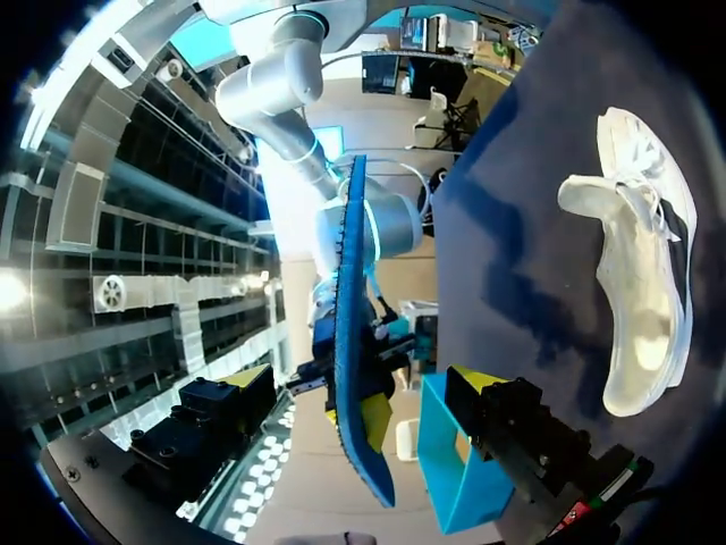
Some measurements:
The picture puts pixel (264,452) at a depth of four hundred seventy-five centimetres.
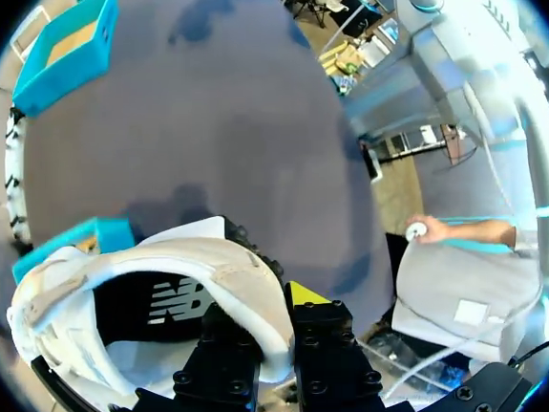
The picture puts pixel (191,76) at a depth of thirty-nine centimetres.
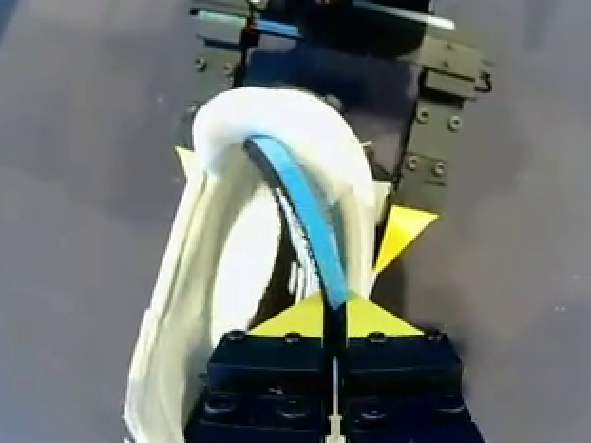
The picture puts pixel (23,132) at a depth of twenty-five centimetres.
